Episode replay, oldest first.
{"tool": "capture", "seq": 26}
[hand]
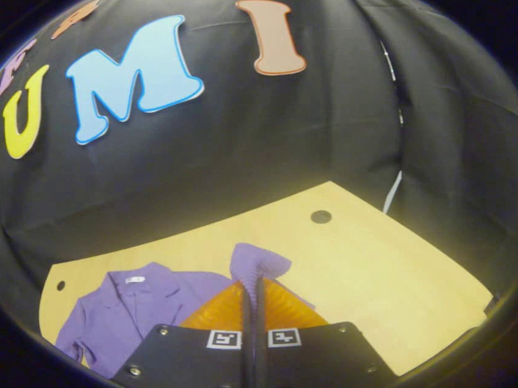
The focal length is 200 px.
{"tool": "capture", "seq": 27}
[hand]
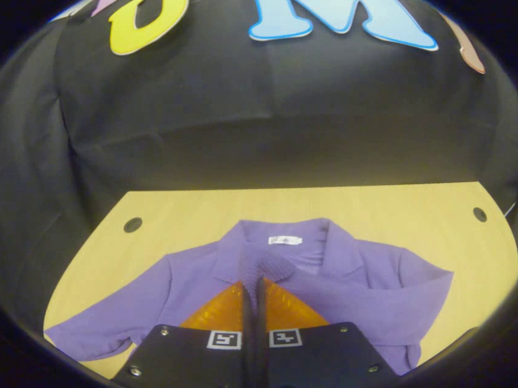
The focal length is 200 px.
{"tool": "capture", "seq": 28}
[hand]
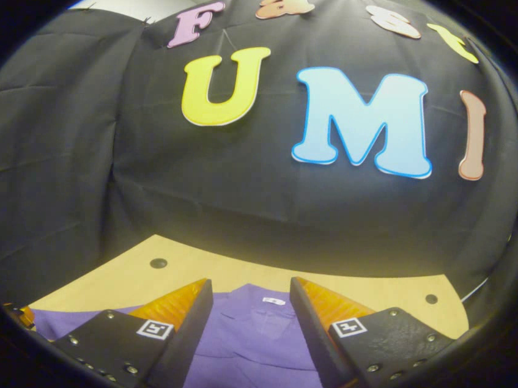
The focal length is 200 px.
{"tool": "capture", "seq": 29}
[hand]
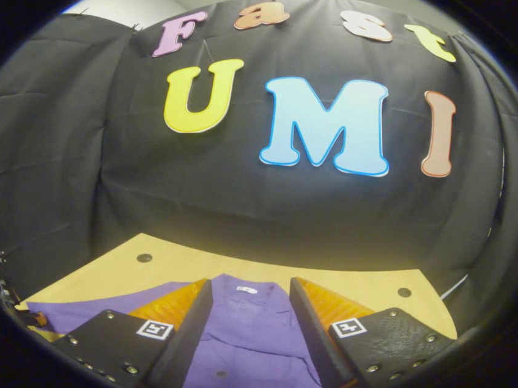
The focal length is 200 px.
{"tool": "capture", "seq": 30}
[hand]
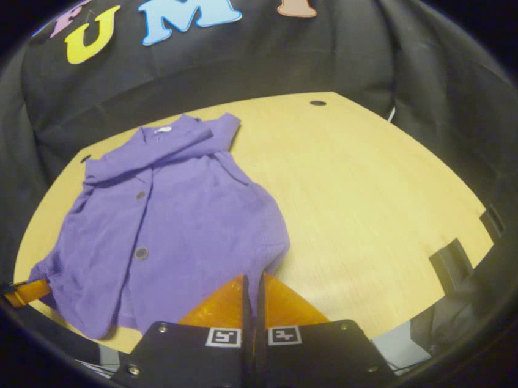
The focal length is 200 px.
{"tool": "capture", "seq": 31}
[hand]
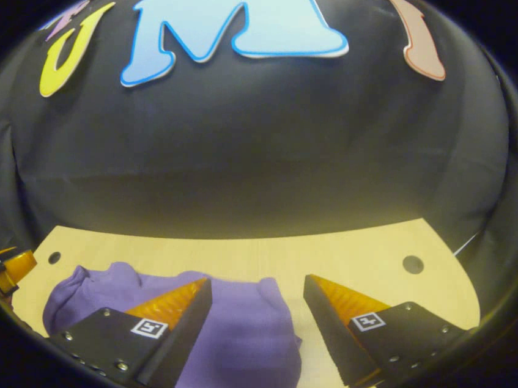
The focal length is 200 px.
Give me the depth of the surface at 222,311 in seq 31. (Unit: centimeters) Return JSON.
{"value_cm": 23.6}
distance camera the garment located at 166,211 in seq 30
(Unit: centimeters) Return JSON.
{"value_cm": 26.7}
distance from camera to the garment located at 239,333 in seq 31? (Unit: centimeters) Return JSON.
{"value_cm": 19.5}
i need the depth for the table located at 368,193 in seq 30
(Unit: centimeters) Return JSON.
{"value_cm": 26.1}
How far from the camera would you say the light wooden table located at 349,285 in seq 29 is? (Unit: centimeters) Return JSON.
{"value_cm": 47.5}
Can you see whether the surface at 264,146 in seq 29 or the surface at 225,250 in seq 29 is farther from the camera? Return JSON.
{"value": "surface at 225,250 in seq 29"}
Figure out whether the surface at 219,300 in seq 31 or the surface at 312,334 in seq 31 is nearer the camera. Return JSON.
{"value": "surface at 312,334 in seq 31"}
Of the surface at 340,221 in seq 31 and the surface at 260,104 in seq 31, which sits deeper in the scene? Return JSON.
{"value": "surface at 340,221 in seq 31"}
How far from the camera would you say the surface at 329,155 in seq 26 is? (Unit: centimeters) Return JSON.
{"value_cm": 55.6}
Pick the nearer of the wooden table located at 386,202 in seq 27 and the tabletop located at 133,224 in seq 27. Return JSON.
{"value": "wooden table"}
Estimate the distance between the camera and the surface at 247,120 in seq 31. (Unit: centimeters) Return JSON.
{"value_cm": 25.5}
